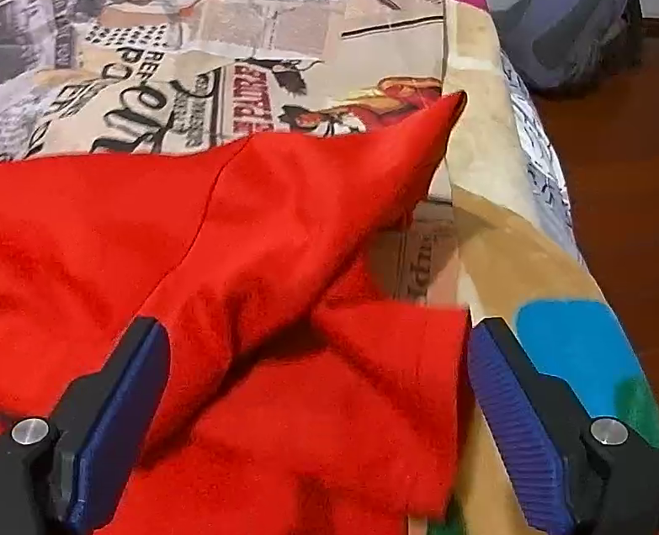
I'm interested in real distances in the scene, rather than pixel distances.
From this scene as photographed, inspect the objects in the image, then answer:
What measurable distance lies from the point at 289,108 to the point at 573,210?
29.67 inches

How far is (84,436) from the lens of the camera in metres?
0.075

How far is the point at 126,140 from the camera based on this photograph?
388mm

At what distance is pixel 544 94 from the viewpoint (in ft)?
4.000

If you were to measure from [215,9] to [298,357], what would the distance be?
0.530 metres

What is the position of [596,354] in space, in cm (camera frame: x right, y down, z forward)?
(15.6, 5.5, 27.3)

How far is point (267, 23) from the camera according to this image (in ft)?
1.935

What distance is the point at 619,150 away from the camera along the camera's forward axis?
1091mm

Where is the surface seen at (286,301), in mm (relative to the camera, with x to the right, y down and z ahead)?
(-18, 14, 218)

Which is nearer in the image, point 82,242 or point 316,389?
point 316,389

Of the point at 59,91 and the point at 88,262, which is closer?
the point at 88,262

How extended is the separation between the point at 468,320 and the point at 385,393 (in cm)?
4.5

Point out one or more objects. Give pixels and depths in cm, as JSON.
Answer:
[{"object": "newspaper-print blanket", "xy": [204, 45], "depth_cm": 57.8}, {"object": "backpack", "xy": [575, 29], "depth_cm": 109.1}]

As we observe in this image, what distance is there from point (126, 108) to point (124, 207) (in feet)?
0.600

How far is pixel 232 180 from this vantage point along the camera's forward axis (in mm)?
284

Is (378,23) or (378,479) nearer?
(378,479)

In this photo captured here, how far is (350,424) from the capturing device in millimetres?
210

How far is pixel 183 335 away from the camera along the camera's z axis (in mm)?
215
